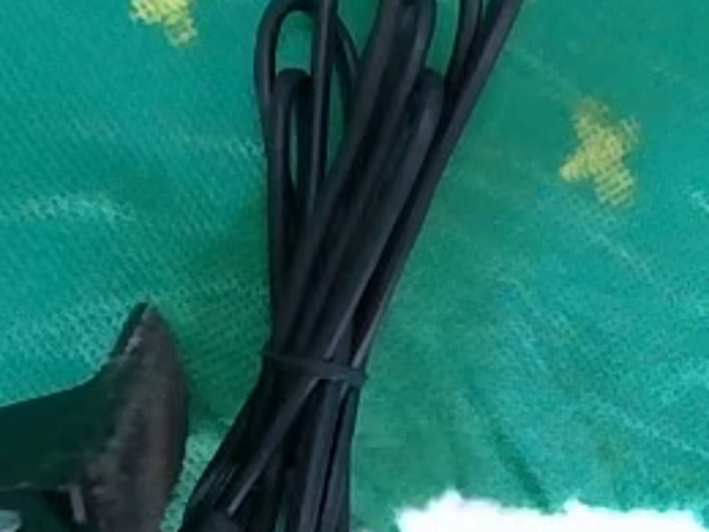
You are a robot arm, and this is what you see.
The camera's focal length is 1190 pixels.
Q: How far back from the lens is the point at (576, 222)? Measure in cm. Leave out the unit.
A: 17.8
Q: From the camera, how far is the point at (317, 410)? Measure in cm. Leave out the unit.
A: 15.9
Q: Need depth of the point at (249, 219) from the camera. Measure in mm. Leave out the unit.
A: 170
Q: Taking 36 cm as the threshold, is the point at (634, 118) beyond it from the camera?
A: No
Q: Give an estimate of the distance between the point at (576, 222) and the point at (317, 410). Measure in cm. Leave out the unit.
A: 5.0
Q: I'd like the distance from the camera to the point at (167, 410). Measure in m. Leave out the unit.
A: 0.138
